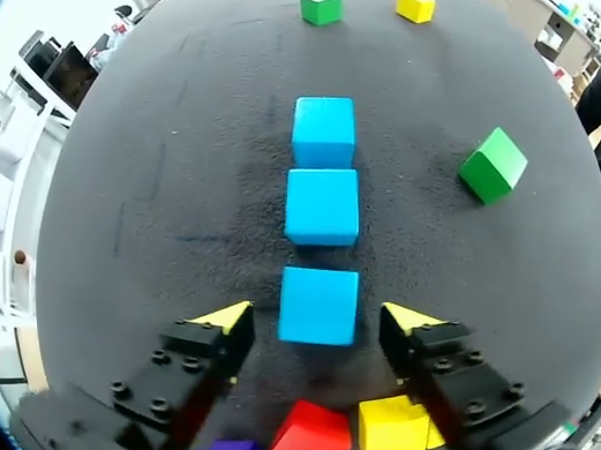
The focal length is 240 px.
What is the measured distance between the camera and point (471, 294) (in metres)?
0.11

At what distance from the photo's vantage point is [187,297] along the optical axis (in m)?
0.13

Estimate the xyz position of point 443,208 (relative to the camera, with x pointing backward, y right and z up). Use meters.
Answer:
(-0.125, 0.083, 0.009)

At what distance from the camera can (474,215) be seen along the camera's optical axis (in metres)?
0.12

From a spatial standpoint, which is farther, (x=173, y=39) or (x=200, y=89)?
(x=173, y=39)

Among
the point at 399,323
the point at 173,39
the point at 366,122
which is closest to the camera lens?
the point at 399,323

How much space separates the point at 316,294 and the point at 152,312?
0.362 ft

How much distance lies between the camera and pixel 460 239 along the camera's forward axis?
119 mm

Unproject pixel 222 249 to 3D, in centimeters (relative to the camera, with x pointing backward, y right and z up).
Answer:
(-13.3, -4.5, -1.4)

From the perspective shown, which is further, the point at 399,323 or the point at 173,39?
the point at 173,39

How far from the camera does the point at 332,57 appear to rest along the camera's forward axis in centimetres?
16.2

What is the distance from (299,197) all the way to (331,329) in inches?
2.20

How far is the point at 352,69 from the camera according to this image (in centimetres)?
15.7

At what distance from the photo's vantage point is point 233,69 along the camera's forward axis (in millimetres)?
170

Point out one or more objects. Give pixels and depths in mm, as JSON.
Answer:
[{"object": "end blue cube", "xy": [318, 305], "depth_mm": 91}]

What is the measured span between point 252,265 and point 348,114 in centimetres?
9.4

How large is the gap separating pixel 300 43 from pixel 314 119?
0.12 metres

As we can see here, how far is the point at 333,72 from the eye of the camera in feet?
0.52
